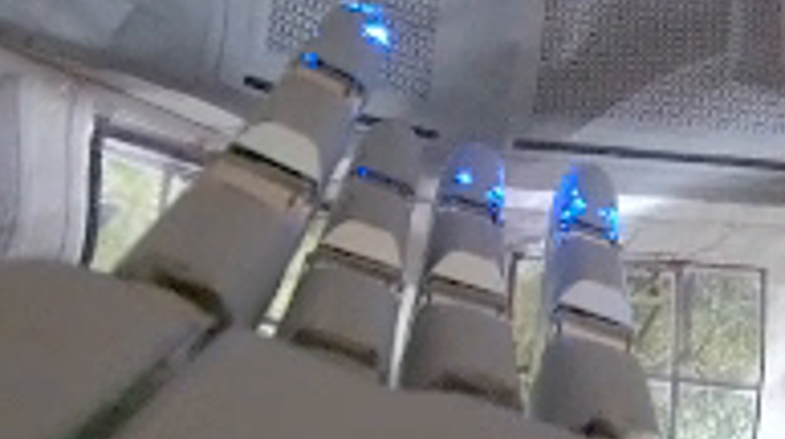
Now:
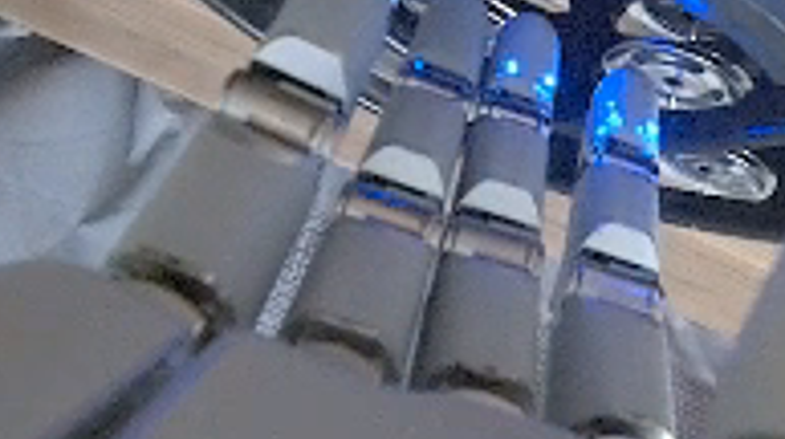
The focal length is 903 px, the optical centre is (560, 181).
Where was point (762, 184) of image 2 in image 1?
out of view
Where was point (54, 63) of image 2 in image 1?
out of view
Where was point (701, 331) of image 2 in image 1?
out of view
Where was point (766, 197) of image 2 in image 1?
out of view
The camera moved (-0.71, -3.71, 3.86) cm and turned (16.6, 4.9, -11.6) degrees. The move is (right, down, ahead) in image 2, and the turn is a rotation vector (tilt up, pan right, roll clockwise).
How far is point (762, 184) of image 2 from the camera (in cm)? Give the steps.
In image 1: out of view, so can't triangulate
Depth by eye ≈ 24.7 cm
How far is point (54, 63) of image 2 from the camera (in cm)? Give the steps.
In image 1: out of view, so can't triangulate
Depth by eye ≈ 52.7 cm
